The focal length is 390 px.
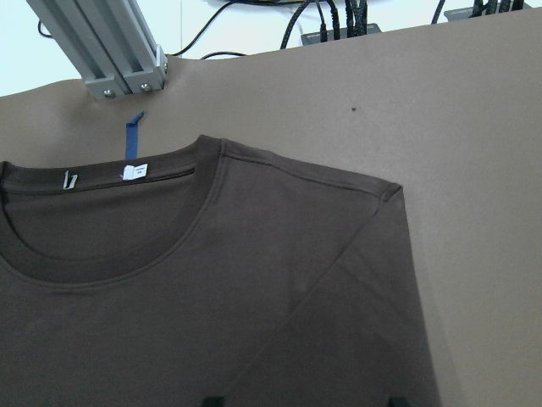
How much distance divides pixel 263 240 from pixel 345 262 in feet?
0.192

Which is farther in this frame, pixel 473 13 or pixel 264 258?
pixel 473 13

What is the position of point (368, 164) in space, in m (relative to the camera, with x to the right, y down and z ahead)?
(0.073, -0.028, 0.297)

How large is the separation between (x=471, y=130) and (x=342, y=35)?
0.207m

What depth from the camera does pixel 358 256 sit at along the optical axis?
26.5cm

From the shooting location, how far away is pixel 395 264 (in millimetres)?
260

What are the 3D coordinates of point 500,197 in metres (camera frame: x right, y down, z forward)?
(0.160, -0.004, 0.274)

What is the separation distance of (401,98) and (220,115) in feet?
0.493

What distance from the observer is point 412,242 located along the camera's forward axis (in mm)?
268

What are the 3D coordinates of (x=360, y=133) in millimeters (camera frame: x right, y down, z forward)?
(70, -54, 309)

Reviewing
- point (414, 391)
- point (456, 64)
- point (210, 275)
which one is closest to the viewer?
point (414, 391)

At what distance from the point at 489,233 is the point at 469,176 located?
0.146 feet

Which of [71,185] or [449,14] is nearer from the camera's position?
[71,185]

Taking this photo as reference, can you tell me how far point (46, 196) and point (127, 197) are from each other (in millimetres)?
69

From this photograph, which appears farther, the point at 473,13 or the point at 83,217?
the point at 473,13

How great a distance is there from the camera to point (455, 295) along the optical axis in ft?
0.817

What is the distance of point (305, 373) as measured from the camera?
239 mm

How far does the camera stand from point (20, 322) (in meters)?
0.271

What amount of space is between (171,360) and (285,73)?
246 mm

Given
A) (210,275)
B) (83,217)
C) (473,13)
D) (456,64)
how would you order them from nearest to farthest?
(210,275), (83,217), (456,64), (473,13)

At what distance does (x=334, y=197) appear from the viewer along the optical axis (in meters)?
0.286

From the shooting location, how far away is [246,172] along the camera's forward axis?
0.997 ft

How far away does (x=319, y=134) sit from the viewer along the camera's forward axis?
1.028ft
